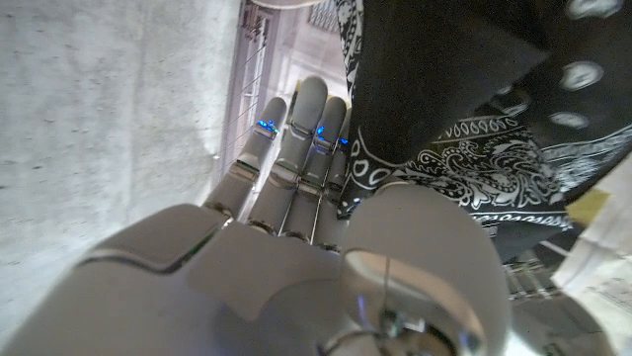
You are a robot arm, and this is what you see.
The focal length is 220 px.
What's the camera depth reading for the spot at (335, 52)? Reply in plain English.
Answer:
Measured from the camera, the spot at (335, 52) is 54.9 cm away.
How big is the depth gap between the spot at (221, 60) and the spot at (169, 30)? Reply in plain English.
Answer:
The distance from the camera to the spot at (221, 60) exceeds that to the spot at (169, 30) by 17.9 cm.
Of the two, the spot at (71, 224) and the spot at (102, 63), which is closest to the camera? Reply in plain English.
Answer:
Out of the spot at (71, 224) and the spot at (102, 63), closest to the camera is the spot at (102, 63).
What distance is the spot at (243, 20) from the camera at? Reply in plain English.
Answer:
The depth of the spot at (243, 20) is 58.4 cm.
